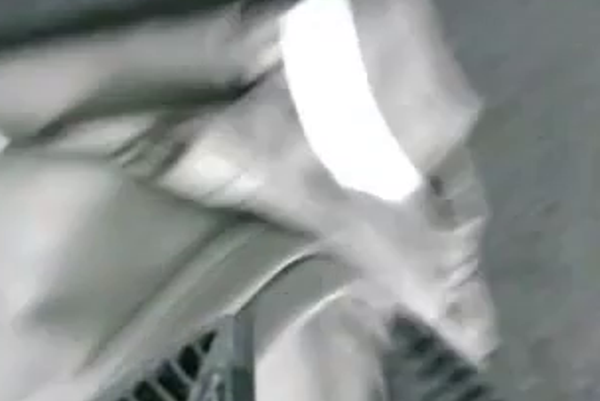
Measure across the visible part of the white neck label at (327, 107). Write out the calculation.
True size ≈ 1.9 cm
Edge pixels: (299, 119), (372, 91)
Size in pixels = √((372 − 299)² + (119 − 91)²) = 78 px
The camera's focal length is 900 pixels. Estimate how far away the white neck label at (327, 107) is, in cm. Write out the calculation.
Depth = focal length × true size ÷ size in pixels = 900 × 1.9 ÷ 78 = 21.9 cm
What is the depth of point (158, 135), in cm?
21.2
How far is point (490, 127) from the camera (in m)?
0.225
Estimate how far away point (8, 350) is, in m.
0.218
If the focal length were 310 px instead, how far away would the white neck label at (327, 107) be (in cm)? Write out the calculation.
Depth = focal length × true size ÷ size in pixels = 310 × 1.9 ÷ 78 = 7.6 cm
